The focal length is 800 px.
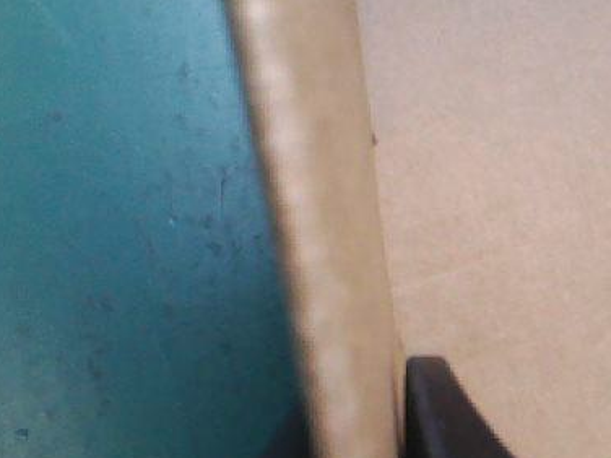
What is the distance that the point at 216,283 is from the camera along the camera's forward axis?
0.779 feet

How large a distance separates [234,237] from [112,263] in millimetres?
35

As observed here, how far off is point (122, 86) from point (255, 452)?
113mm

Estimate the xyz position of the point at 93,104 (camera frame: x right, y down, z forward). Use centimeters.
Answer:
(-6.1, -3.6, 24.0)

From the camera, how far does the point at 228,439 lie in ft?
0.77

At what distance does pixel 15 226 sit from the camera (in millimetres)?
238

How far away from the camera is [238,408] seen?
23.6 centimetres

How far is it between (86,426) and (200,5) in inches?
4.97

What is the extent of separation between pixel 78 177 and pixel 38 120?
2.0 centimetres

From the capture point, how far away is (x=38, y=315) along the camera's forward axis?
23.7cm

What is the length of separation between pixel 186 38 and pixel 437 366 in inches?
6.36

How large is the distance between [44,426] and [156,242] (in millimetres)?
59

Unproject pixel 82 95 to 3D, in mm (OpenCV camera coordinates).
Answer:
(-65, -39, 241)

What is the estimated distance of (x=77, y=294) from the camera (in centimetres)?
23.7

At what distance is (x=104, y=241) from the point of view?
23.8cm

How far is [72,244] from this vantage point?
23.8cm

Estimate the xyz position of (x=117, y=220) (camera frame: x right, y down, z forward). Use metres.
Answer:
(-0.054, -0.003, 0.238)

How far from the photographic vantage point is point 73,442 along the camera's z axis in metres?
0.24
